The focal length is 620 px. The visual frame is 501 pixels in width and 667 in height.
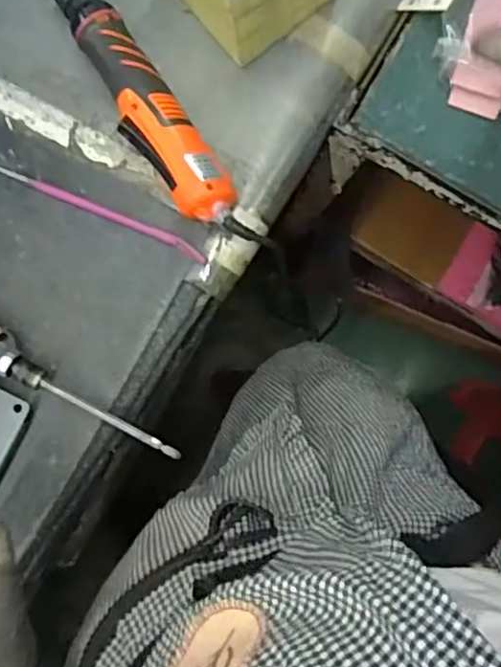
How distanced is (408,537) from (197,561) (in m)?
0.126

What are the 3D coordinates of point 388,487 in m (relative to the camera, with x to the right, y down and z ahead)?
(0.090, 0.099, 0.413)

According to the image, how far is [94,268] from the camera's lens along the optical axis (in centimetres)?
50.1

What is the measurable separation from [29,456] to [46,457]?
1.3 cm

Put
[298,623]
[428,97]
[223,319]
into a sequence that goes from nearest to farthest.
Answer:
[298,623] → [428,97] → [223,319]

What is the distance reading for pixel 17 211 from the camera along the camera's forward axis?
1.642 feet

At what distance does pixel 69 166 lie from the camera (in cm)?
49.7

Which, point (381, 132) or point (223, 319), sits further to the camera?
point (223, 319)

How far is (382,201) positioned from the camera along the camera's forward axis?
0.874 meters

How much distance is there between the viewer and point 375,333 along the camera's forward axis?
1.351 metres

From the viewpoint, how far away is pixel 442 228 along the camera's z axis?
0.882 meters

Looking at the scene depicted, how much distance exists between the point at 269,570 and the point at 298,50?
403 millimetres

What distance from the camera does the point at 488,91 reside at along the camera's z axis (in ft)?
1.626

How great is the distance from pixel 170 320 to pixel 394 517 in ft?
0.736

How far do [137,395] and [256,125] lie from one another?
241 mm

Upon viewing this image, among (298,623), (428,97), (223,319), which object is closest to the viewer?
(298,623)

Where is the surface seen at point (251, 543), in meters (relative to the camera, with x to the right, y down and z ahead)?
(0.000, 0.120, 0.367)

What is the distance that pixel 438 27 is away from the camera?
50.0 centimetres

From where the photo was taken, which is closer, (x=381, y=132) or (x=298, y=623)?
(x=298, y=623)

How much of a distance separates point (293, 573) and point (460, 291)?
69.8 cm

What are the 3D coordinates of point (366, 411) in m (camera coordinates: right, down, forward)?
(0.095, 0.062, 0.515)

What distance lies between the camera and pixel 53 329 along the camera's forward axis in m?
0.500

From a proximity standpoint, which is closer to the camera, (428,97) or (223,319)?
(428,97)
